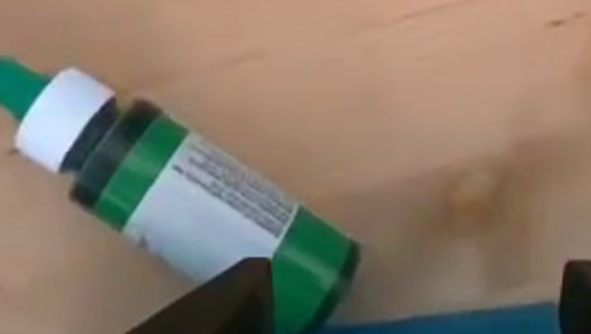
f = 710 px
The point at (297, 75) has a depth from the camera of 22.2 cm.
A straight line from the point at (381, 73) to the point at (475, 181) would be 4.7 cm long.
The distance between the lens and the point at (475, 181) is 22.9 cm.
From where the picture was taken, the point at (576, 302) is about 9.7 cm away.
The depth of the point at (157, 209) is 19.3 cm.
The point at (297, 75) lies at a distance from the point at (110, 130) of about 6.0 cm.
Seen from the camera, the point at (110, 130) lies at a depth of 19.6 cm.
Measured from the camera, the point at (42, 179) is 22.0 cm away.
